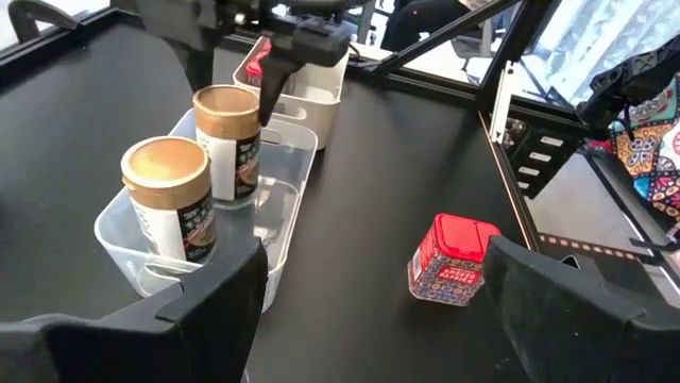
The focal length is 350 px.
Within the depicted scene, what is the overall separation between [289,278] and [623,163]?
306.6 cm

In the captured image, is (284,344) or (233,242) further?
(233,242)

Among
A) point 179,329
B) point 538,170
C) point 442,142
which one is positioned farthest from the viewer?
point 538,170

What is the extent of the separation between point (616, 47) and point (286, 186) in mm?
3706

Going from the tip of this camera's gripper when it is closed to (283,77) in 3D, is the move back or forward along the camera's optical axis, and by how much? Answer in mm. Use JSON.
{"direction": "forward", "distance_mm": 164}

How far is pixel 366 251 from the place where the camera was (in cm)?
38.7

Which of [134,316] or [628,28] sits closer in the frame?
[134,316]

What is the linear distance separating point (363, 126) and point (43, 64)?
495 millimetres

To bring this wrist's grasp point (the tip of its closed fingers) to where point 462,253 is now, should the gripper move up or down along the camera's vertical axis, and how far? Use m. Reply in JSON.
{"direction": "down", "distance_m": 0.032}

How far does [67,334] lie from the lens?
0.037 metres

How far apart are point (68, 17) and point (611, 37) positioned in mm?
3878

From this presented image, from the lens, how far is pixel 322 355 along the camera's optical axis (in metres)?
0.294

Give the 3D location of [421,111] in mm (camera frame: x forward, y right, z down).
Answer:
(662, 151, -161)

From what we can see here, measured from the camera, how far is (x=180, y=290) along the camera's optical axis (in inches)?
2.71

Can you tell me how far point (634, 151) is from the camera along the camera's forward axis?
2416 mm

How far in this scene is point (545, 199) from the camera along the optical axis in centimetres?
221.1

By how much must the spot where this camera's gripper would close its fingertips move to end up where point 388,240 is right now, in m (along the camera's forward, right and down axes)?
(0.295, 0.043, 0.035)

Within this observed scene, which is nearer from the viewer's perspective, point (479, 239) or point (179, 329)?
point (179, 329)

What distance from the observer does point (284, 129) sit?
0.380 metres

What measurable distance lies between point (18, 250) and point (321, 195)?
29.8 cm

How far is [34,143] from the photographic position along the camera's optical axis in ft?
1.304

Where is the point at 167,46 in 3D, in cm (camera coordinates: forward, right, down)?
(63.3, -32.6, -27.6)

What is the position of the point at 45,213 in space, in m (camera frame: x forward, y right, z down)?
(0.336, -0.294, 0.018)

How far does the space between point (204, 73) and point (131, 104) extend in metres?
0.254

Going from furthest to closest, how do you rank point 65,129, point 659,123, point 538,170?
point 659,123, point 538,170, point 65,129

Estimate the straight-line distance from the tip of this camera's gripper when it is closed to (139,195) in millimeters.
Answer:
202

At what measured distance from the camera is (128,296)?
0.969 feet
